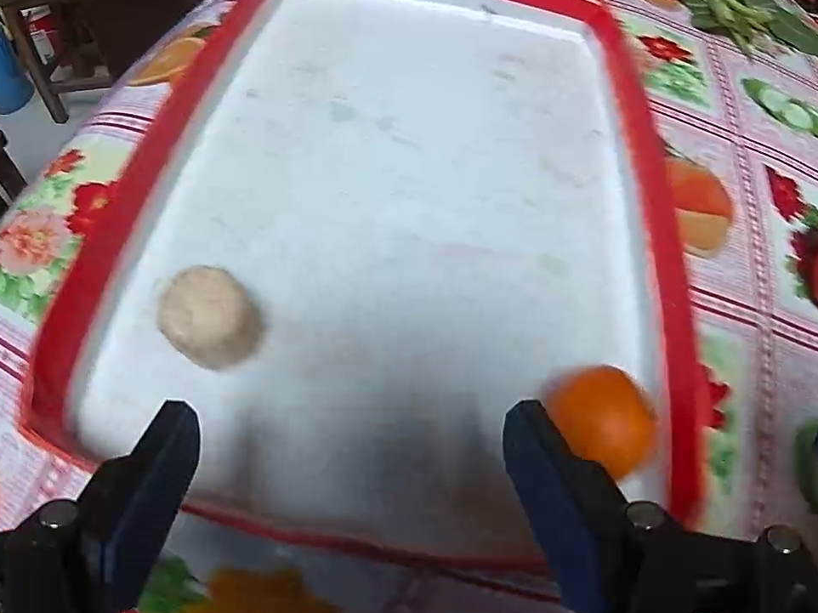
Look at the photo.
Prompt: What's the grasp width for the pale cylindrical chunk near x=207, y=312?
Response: approximately 3.4 centimeters

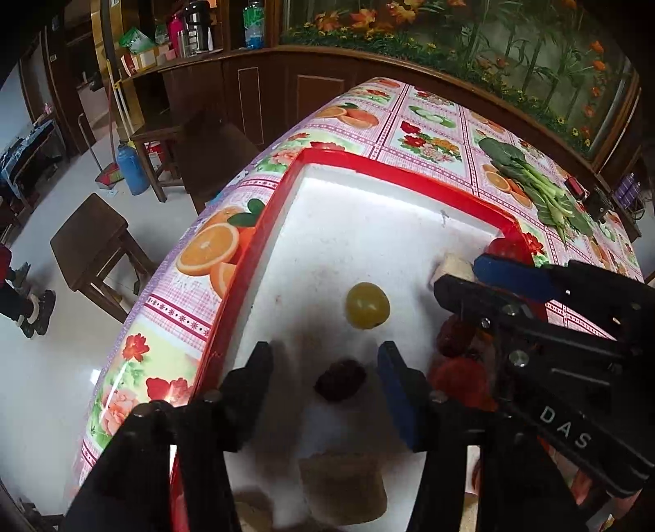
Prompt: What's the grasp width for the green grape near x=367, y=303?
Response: approximately 2.3 centimeters

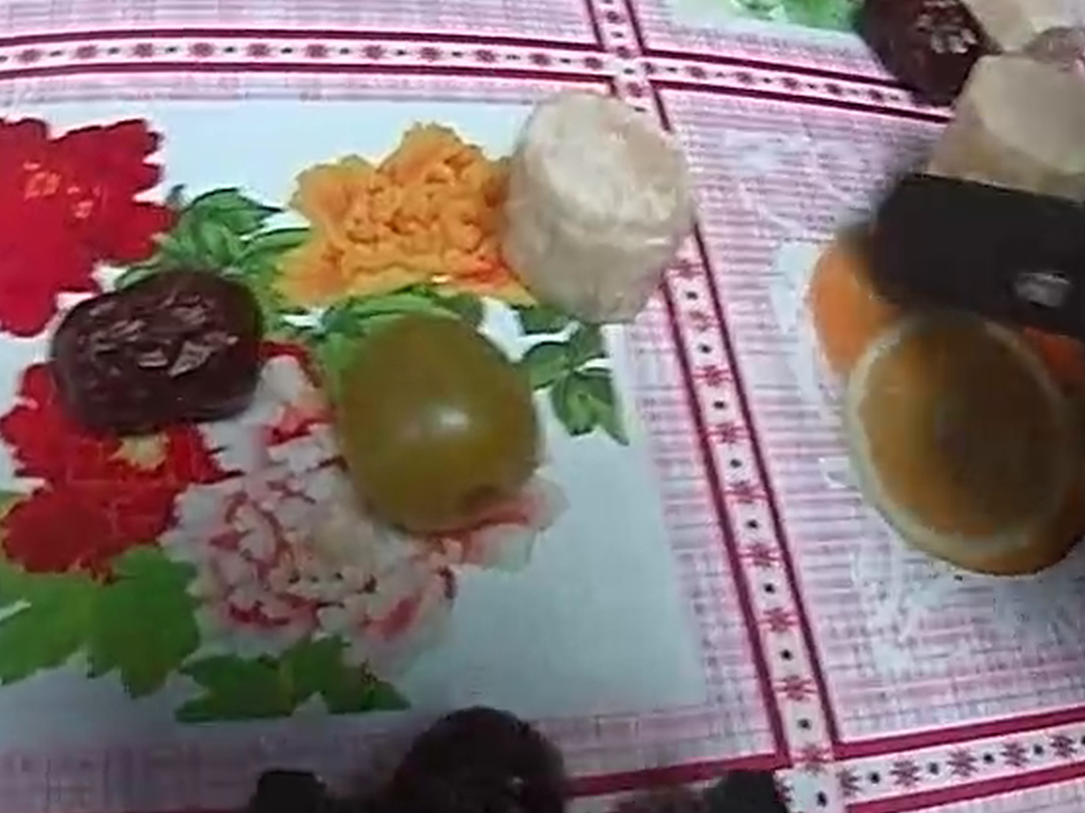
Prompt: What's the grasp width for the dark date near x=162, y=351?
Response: approximately 1.8 centimeters

